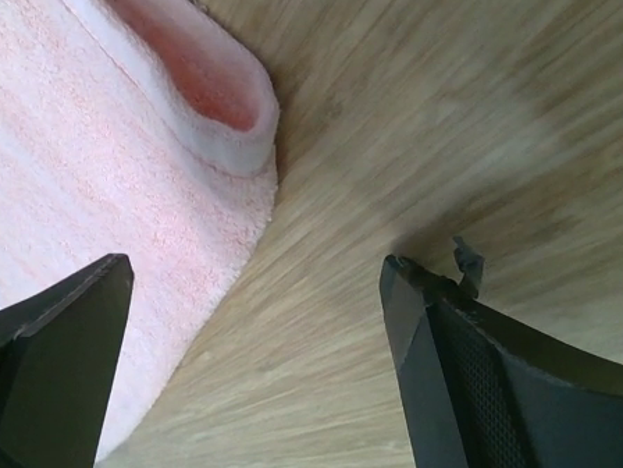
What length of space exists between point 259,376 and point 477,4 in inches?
7.50

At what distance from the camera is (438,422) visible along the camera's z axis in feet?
0.35

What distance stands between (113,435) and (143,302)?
0.864 feet

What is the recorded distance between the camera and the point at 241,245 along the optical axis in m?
0.18

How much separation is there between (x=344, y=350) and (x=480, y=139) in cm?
10.2

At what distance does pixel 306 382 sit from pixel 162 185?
98 mm

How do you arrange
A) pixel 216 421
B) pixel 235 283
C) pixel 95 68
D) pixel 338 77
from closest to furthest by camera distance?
1. pixel 338 77
2. pixel 95 68
3. pixel 235 283
4. pixel 216 421

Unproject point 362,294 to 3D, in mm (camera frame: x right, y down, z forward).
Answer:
(15, 18, 170)

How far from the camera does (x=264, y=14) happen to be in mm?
127

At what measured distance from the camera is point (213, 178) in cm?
16.7

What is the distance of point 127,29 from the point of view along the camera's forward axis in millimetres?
144

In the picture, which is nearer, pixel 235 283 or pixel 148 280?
pixel 235 283

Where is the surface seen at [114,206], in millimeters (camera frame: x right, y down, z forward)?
(-84, -11, 225)

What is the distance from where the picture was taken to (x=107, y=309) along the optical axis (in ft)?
0.42

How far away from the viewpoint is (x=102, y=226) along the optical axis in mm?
245

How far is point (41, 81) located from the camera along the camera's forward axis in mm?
198

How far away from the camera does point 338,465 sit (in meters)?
0.26

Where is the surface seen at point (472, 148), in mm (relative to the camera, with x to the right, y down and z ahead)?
(34, -18, 118)

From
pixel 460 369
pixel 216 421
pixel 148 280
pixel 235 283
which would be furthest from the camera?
pixel 216 421

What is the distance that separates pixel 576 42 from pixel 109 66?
5.19 inches

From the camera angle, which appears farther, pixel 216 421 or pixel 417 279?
pixel 216 421

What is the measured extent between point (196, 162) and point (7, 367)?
0.10m

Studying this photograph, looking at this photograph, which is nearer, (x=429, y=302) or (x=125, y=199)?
(x=429, y=302)
